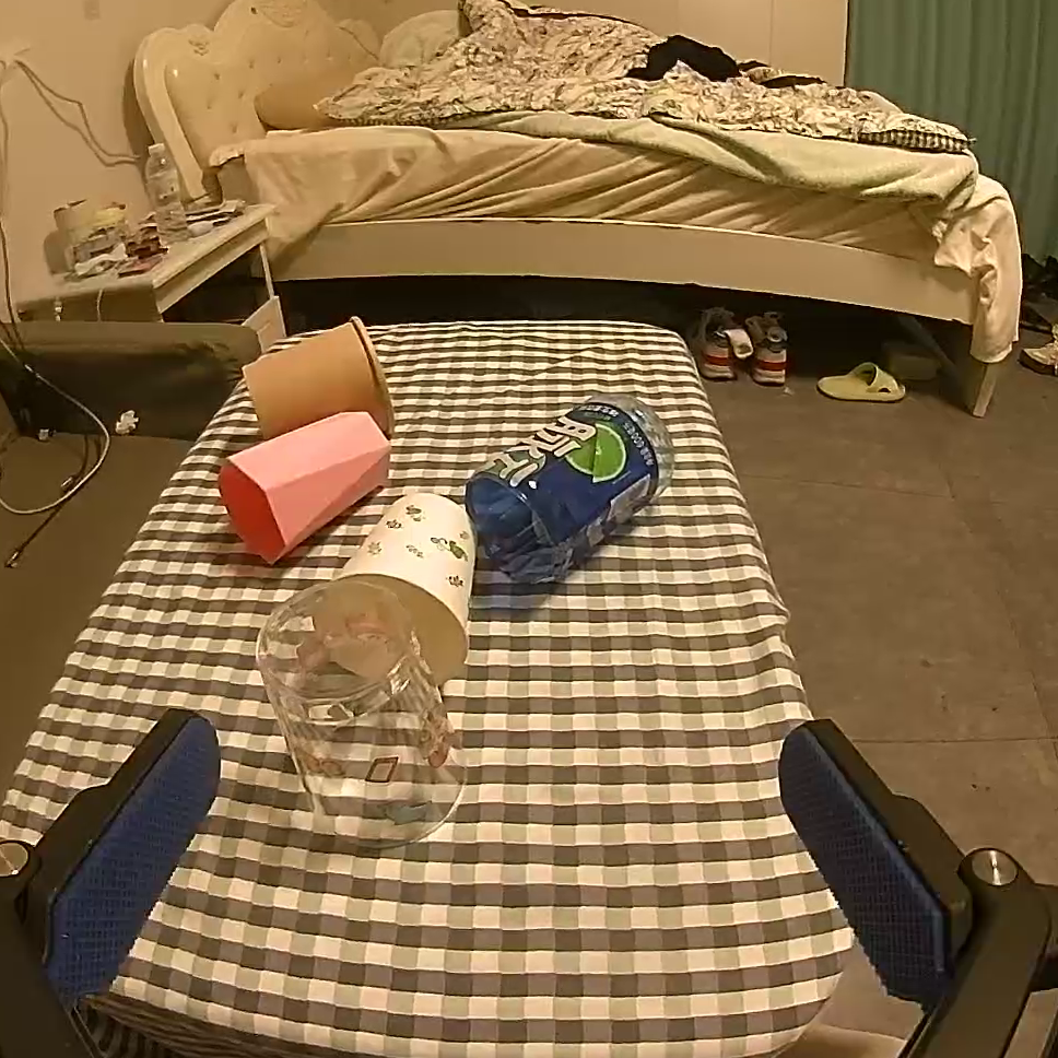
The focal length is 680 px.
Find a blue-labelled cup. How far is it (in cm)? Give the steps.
Location: (573, 483)
Edges: (527, 440), (607, 537)
Span in the image = √((607 - 527)² + (537 - 440)²) = 126 px
True span ≈ 6.7 cm
Depth = focal length · true span / span in the image = 680 · 6.7 / 126 = 36.2 cm
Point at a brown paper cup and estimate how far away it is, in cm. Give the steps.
Location: (316, 380)
Edges: (254, 408), (384, 374)
Span in the image = √((384 - 254)² + (408 - 374)²) = 134 px
True span ≈ 8.8 cm
Depth = focal length · true span / span in the image = 680 · 8.8 / 134 = 44.7 cm
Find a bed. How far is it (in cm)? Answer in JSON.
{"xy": [612, 173], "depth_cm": 128.4}
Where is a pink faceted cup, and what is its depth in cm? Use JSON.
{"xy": [305, 495], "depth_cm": 36.7}
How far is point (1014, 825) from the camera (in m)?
0.659
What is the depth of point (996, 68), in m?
1.850
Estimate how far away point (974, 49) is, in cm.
183.7
